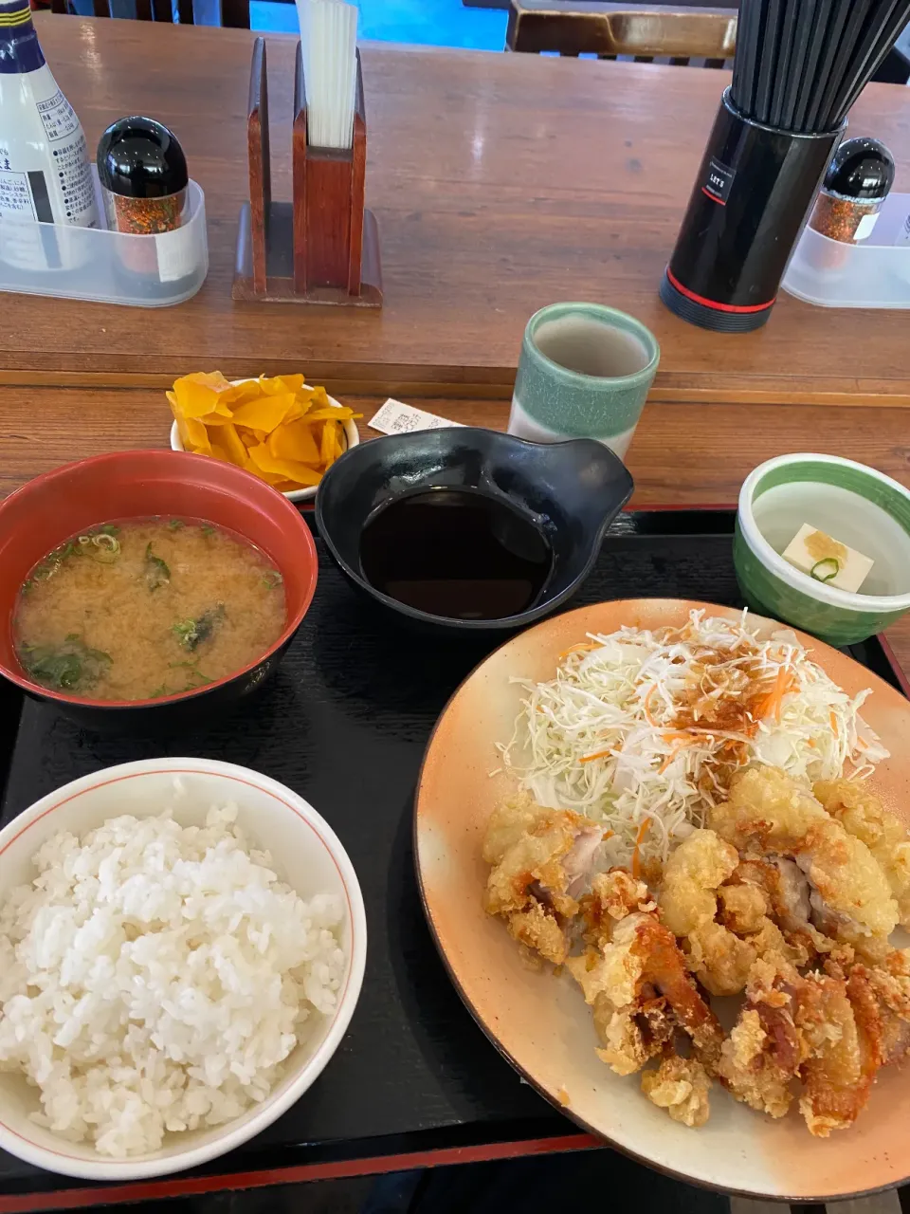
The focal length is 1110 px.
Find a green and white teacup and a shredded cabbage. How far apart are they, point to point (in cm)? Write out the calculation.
Green and white teacup: at (583, 376), depth: about 48.9 cm
Shredded cabbage: at (679, 727), depth: about 46.1 cm
Offset across the image: about 15.7 cm
Depth offset = 48.9 - 46.1 = 2.8 cm
Distance = sqrt(offset across the image^2 + depth offset^2) = sqrt(15.7^2 + 2.8^2) = 15.9 cm
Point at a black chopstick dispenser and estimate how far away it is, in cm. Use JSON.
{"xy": [743, 220], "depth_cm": 58.7}
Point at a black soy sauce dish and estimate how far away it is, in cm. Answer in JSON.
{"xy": [468, 524], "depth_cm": 50.4}
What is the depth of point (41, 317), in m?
0.57
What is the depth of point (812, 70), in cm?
51.9
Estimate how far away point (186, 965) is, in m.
0.35
